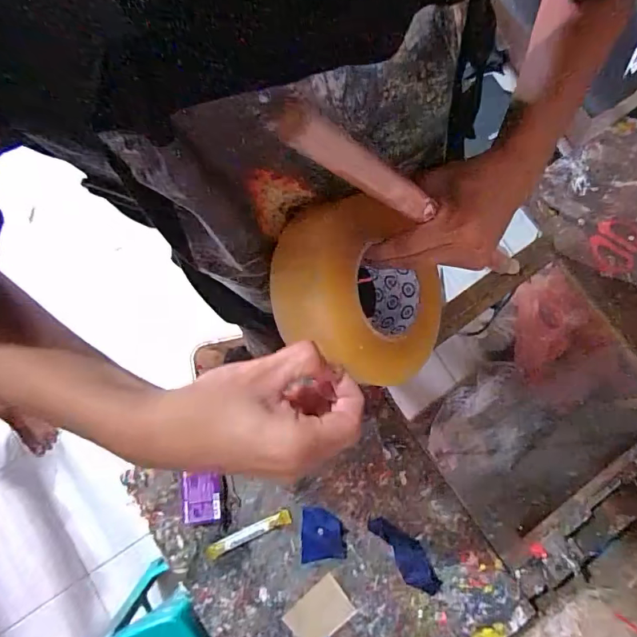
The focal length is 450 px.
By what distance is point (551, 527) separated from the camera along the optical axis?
66.9 cm

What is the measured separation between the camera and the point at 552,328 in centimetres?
113.5

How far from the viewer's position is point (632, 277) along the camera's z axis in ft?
2.321

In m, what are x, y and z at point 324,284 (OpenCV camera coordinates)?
(0.007, -0.023, 0.300)

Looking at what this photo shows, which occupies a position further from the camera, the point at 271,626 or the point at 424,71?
the point at 271,626

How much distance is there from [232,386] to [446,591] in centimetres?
63.0

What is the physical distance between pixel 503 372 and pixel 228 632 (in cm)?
83.9

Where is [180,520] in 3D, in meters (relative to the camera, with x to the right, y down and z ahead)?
(-0.212, 0.323, 0.790)

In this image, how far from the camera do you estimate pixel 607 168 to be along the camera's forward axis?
751mm

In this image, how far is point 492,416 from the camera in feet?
3.888

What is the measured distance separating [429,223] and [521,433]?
3.435 feet

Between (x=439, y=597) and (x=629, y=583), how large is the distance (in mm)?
284

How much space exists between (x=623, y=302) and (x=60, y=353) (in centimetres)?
79.7

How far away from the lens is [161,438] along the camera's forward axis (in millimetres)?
270

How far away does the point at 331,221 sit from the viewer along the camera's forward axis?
30.0 cm

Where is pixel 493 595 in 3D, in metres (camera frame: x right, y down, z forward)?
(0.283, 0.434, 0.692)

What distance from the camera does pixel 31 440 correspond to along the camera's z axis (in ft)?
4.881

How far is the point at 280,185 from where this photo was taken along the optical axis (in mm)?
305

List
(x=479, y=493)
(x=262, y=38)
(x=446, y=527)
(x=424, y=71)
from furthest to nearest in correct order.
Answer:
(x=479, y=493), (x=446, y=527), (x=262, y=38), (x=424, y=71)

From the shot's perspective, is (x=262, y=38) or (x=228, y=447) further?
(x=262, y=38)

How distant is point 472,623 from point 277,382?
0.660 meters

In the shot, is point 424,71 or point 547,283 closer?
point 424,71

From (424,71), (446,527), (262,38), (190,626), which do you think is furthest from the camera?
(190,626)
